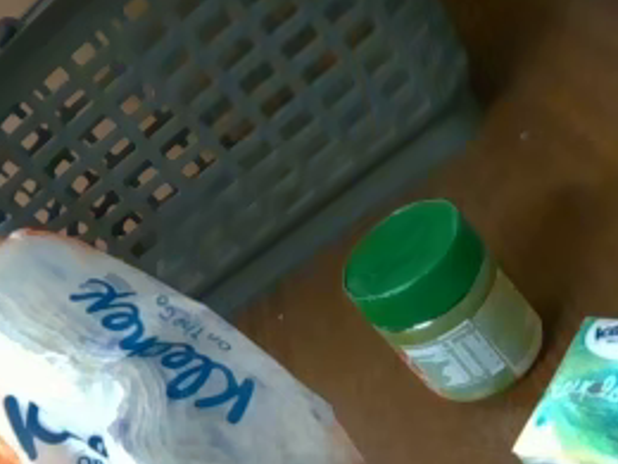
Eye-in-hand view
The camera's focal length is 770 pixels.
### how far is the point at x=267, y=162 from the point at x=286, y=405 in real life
Around 49.6 cm.

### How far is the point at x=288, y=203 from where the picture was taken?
Estimated at 60.1 cm.

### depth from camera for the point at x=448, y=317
Somewhere near 36.6 cm.

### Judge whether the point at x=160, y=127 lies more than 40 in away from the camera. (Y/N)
N

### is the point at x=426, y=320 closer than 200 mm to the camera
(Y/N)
N

